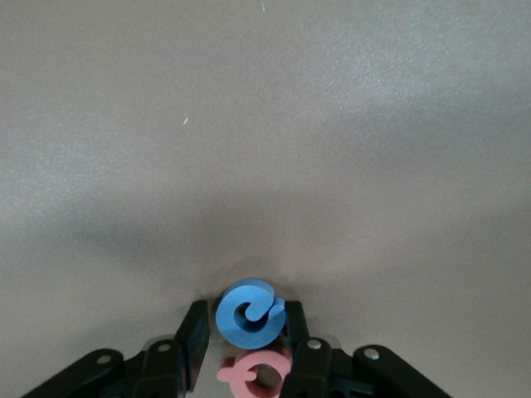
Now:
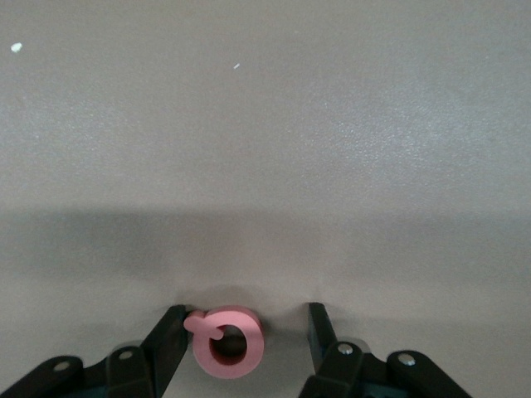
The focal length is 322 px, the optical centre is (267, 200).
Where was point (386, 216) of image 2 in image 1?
[377, 218]
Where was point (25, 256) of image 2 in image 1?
[58, 355]
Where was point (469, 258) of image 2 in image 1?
[472, 232]
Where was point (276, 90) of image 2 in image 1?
[230, 130]
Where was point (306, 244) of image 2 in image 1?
[308, 267]
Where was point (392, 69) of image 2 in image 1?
[339, 69]
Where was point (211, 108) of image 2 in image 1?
[173, 168]
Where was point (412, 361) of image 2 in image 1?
on the gripper
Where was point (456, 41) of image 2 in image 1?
[398, 16]
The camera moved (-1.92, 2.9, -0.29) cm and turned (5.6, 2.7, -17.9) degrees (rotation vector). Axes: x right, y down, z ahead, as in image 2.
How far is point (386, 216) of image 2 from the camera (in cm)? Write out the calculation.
In image 1: (377, 218)
Lens distortion: small
Without the rotation = (377, 218) rotated by (-5.6, -2.7, 17.9) degrees = (346, 280)
Disparity in y = 280 - 216 = 64 px
Pixels from centre = 280 - 200 = 80 px
Depth = (focal length · move down - pixels from centre · move ahead) / disparity = (322 · 2.9 - 80 · (-0.29)) / 64 = (933.8 - (-23.2)) / 64 = 957 / 64 = 15.0 cm
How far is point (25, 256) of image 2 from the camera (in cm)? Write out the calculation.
In image 1: (58, 355)
Lens distortion: small
Without the rotation = (58, 355) rotated by (-5.6, -2.7, 17.9) degrees = (-20, 320)
Disparity in y = 320 - 256 = 64 px
Pixels from centre = 320 - 200 = 120 px
Depth = (focal length · move down - pixels from centre · move ahead) / disparity = (322 · 2.9 - 120 · (-0.29)) / 64 = (933.8 - (-34.8)) / 64 = 968.6 / 64 = 15.1 cm
